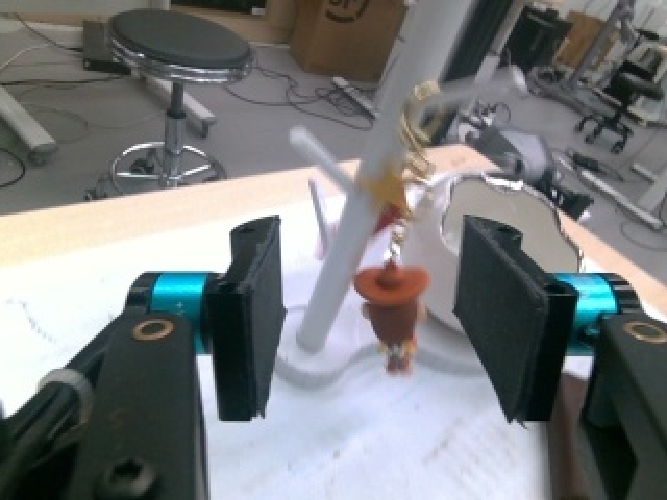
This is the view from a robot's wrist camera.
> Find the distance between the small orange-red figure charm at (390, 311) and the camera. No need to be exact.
9 inches
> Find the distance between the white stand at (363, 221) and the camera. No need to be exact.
9 inches
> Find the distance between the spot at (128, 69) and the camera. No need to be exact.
73 inches
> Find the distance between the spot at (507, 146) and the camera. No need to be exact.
76 inches
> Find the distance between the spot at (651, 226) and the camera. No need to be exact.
96 inches
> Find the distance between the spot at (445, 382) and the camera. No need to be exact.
13 inches
